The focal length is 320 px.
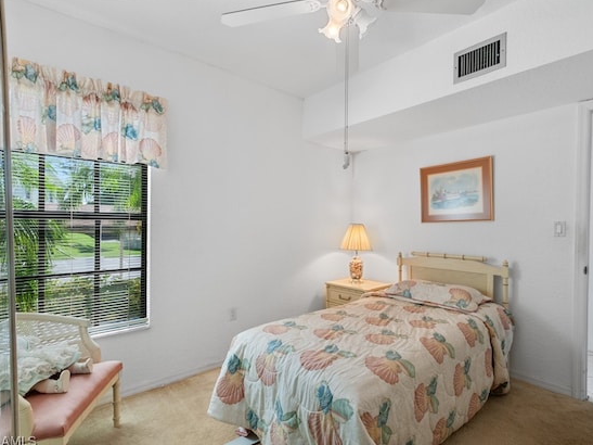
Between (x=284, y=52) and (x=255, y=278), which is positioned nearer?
(x=284, y=52)

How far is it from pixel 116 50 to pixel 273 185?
5.51 feet

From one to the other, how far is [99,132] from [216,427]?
6.98ft

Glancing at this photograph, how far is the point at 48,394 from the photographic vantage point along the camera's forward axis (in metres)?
1.63

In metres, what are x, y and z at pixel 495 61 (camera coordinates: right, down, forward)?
(1.31, -1.05, 2.03)

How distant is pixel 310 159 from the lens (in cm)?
367

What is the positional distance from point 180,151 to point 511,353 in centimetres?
330

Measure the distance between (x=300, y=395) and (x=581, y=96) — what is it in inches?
110

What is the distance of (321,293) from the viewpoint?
3795mm

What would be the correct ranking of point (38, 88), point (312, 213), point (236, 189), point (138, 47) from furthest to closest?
point (312, 213), point (236, 189), point (138, 47), point (38, 88)

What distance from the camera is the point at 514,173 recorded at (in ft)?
8.76

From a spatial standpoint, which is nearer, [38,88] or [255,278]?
[38,88]

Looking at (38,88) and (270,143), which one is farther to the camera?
(270,143)

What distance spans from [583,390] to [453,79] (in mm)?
2502

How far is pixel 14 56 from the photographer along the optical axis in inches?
79.8

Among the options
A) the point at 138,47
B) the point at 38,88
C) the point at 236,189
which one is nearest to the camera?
the point at 38,88

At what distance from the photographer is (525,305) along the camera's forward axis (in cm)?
256

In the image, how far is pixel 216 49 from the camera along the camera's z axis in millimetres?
2613

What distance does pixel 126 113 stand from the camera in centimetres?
239

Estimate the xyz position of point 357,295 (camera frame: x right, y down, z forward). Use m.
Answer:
(0.64, 0.76, 3.27)

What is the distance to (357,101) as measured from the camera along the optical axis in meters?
2.94

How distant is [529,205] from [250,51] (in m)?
2.65

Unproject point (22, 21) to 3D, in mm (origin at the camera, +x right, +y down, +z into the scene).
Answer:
(-1723, -1266, 2073)
